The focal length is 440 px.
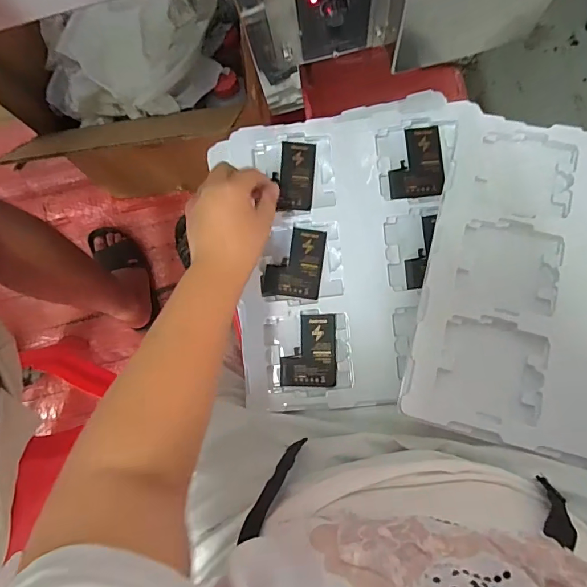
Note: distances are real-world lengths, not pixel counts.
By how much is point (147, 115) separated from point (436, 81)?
2.011 ft

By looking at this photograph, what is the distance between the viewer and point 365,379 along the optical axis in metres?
0.47

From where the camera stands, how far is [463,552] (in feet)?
0.71

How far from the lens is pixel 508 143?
17.77 inches

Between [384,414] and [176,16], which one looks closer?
[384,414]

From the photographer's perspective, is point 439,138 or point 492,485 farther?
point 439,138

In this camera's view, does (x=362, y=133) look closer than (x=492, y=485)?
No

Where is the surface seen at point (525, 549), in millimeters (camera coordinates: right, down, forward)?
(138, 153, 261)

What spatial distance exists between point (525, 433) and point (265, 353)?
10.17 inches

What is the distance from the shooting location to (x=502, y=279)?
0.42 meters

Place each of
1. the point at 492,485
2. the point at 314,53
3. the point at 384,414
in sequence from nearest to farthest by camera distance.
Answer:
1. the point at 492,485
2. the point at 314,53
3. the point at 384,414

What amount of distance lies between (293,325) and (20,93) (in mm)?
621

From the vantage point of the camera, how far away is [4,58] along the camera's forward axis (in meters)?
0.69

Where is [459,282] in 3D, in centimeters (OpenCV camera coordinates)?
(15.9, -1.0, 42.0)

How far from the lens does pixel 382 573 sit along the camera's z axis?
19.0cm

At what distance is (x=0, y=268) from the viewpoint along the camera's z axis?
2.159 ft

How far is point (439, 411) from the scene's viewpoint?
39.4cm

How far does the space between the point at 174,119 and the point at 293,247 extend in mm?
387

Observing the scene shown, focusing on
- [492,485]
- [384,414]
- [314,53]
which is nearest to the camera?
[492,485]

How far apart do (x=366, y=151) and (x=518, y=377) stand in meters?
0.28

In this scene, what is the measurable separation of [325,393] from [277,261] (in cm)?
15.4

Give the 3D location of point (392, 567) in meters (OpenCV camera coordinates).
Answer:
(0.044, 0.122, 0.195)

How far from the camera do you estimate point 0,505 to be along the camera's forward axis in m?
0.47
